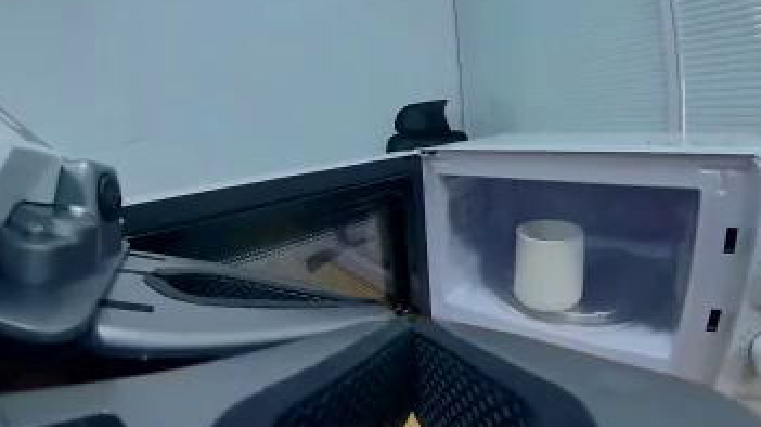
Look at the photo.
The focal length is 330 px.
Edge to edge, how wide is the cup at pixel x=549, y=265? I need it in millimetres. Roughly 82 millimetres.
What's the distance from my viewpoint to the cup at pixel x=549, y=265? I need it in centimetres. Looks like 36.3 centimetres.
